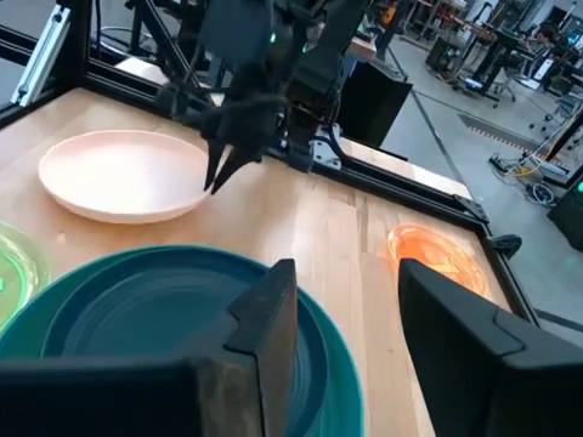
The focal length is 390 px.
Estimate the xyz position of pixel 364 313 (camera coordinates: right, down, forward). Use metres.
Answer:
(0.084, 0.109, 0.447)

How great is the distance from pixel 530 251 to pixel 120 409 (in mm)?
3124

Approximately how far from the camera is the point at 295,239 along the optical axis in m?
0.51

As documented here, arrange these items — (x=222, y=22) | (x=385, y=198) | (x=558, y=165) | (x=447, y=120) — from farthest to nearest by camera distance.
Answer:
(x=447, y=120) → (x=558, y=165) → (x=385, y=198) → (x=222, y=22)

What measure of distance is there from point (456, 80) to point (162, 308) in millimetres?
5691

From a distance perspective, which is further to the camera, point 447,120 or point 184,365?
point 447,120

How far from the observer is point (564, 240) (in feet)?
9.89

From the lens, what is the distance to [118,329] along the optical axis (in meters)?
0.29

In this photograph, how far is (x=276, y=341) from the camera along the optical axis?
2.94 inches

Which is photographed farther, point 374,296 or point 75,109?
point 75,109

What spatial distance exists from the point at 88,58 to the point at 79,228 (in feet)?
1.12

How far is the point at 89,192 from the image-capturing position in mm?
452

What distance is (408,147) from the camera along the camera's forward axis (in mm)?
3324

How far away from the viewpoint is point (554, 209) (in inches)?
129.31

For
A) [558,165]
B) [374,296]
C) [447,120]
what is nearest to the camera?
[374,296]

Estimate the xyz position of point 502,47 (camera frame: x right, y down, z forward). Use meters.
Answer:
(2.702, -2.185, 4.921)

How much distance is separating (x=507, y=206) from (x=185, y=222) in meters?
3.28

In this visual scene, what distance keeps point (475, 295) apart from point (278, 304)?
1.58 inches

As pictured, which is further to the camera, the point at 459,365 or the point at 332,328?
the point at 332,328

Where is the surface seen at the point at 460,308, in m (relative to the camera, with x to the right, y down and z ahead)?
(0.032, 0.017, 0.073)

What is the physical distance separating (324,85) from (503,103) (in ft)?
18.54

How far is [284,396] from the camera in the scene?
0.09 meters

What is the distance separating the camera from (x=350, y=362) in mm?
314
